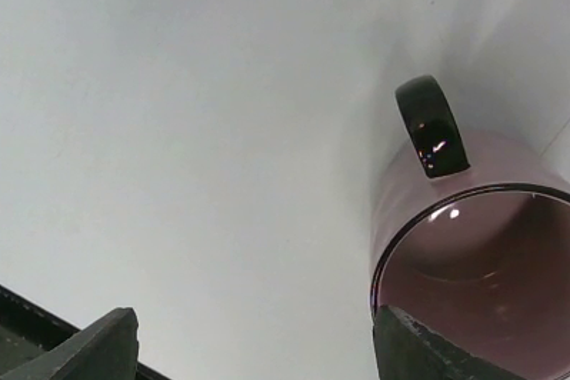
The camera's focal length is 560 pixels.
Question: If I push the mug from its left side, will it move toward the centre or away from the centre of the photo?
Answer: away from the centre

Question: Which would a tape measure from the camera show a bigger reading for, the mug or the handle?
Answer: the mug

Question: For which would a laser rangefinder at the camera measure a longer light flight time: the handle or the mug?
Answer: the mug

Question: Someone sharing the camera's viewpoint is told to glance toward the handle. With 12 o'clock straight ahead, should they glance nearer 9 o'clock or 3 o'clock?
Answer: 3 o'clock

